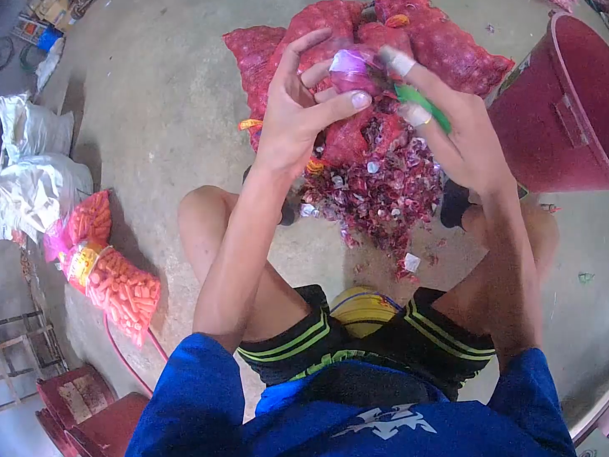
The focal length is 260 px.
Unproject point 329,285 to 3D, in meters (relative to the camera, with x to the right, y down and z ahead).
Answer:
(0.080, 0.186, 0.834)

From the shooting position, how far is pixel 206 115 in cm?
88.2

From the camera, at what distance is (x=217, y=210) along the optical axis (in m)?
0.34

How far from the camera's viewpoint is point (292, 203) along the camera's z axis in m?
0.83

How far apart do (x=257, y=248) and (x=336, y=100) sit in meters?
0.18

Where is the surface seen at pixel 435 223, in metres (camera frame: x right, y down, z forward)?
(0.418, -0.013, 0.754)

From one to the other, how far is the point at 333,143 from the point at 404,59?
0.59 m

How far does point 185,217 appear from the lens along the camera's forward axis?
34.9cm

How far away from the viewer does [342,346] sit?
1.517 feet

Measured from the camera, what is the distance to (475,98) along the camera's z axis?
17.9cm

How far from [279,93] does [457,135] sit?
6.94 inches

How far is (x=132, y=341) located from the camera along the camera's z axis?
33.36 inches

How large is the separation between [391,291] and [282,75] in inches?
28.47

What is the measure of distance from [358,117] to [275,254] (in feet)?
1.70

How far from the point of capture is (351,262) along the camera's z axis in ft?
2.65

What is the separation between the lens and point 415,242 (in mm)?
771

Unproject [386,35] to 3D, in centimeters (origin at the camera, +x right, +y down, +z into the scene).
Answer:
(24.7, -59.3, 60.4)
